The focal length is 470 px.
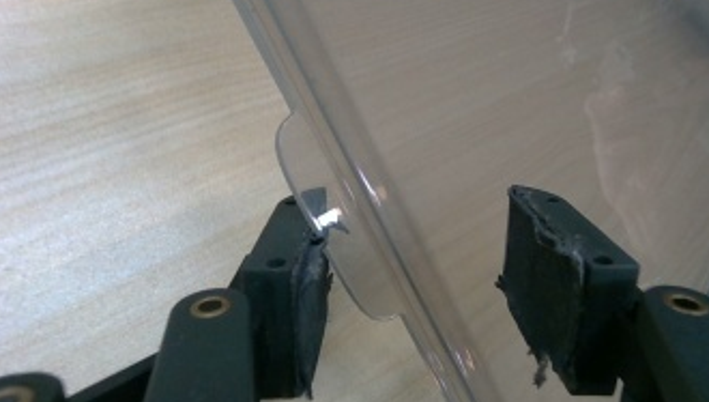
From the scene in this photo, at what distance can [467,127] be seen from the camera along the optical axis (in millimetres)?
167

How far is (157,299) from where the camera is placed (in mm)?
109

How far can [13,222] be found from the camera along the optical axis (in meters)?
0.104

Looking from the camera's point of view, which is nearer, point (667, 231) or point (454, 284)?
point (454, 284)

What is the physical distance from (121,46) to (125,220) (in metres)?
0.050

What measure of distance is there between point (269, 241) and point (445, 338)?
0.061m

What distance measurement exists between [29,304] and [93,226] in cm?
2.0

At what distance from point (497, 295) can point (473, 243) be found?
1.8 centimetres

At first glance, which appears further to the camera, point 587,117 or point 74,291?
point 587,117

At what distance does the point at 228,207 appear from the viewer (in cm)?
12.4

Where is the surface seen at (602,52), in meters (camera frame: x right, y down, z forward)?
(0.125, -0.075, 0.225)

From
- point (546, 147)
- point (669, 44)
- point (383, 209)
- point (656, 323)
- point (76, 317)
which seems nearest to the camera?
point (656, 323)

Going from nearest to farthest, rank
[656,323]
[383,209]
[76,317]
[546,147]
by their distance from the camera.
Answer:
1. [656,323]
2. [76,317]
3. [383,209]
4. [546,147]

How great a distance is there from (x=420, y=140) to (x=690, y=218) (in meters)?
0.146

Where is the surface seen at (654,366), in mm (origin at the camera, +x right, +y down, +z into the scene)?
(39, 21, 58)

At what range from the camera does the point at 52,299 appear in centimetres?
10.2

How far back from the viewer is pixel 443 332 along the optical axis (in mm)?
120

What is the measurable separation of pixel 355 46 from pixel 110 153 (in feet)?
0.279

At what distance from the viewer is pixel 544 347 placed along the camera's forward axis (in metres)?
0.082

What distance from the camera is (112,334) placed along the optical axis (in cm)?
10.3

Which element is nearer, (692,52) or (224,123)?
(224,123)

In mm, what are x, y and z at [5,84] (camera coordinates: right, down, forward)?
(-83, -28, 114)

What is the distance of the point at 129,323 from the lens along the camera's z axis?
10.5cm
